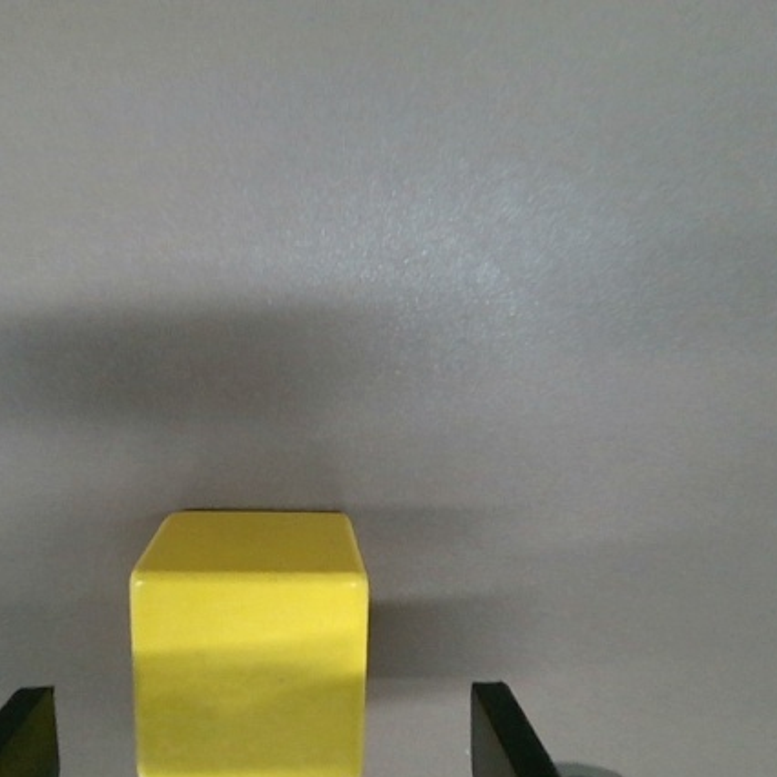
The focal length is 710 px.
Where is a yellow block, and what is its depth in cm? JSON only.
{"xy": [247, 597], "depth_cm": 14.8}
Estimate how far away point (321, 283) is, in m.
0.178
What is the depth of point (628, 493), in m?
0.190
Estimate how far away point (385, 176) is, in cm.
17.4
